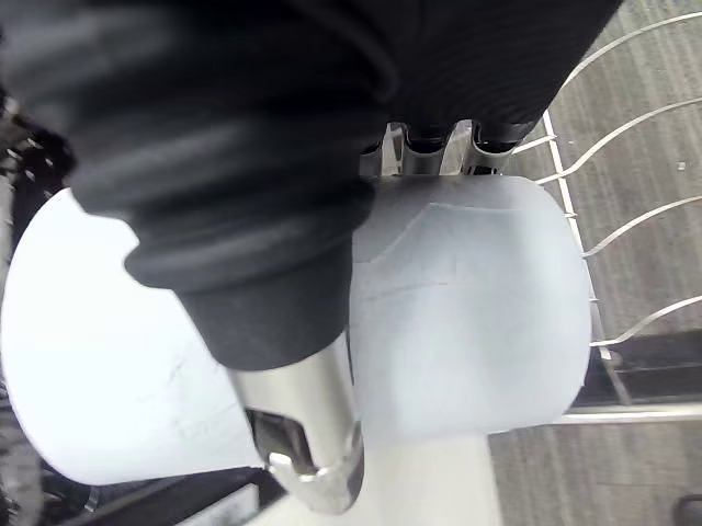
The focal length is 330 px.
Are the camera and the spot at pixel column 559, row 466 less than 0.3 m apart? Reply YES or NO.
NO

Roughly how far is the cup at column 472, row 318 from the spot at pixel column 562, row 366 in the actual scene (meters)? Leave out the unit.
0.030

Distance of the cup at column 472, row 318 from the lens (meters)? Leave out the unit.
0.091

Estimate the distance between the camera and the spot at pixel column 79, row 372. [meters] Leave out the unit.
0.079

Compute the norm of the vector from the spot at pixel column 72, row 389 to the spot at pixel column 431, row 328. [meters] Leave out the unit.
0.089

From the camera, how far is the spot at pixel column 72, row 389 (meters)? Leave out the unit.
0.078

